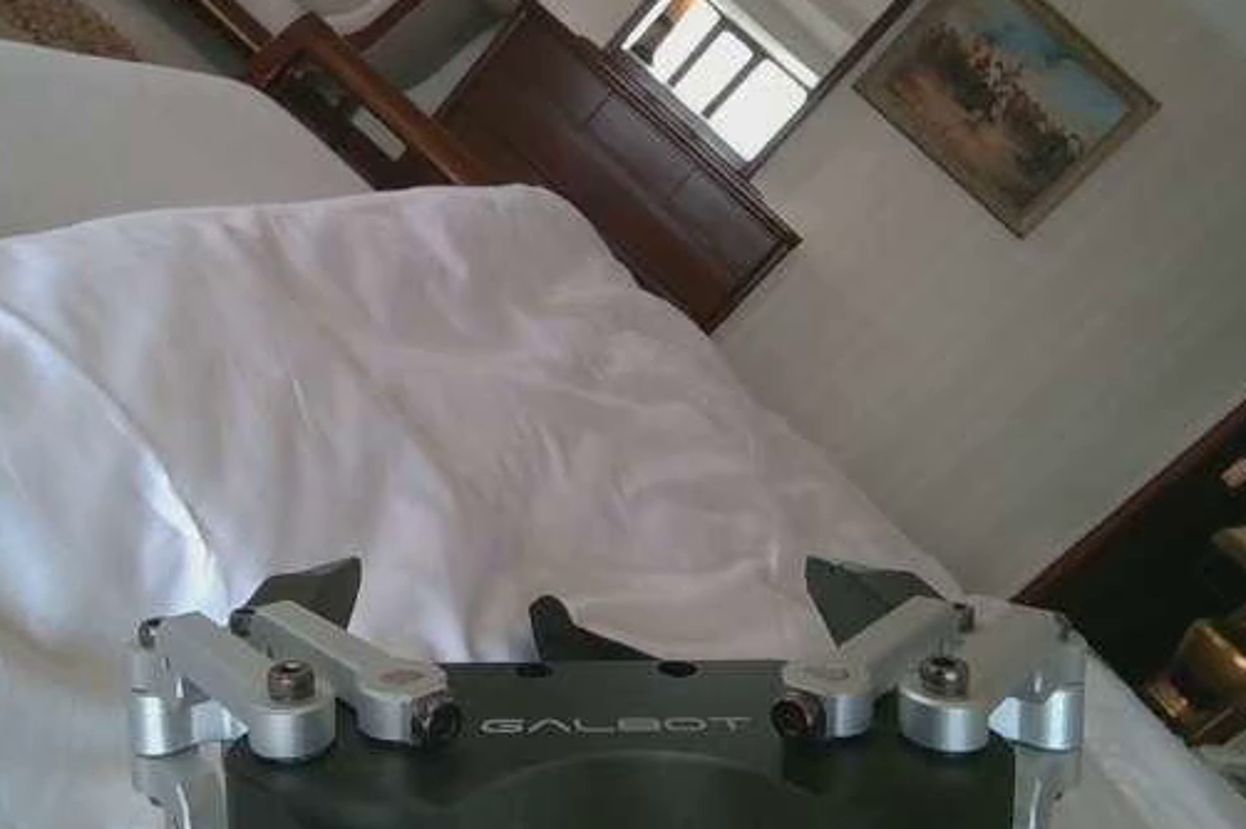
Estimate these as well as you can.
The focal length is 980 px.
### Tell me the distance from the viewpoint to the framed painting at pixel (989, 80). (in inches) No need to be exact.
Roughly 132 inches from the viewpoint.

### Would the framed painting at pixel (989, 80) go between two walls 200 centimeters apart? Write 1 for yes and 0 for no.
1

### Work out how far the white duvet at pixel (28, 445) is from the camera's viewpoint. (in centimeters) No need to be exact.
I'd say 29 centimeters.

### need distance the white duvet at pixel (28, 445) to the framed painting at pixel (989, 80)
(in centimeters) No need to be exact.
I get 364 centimeters.

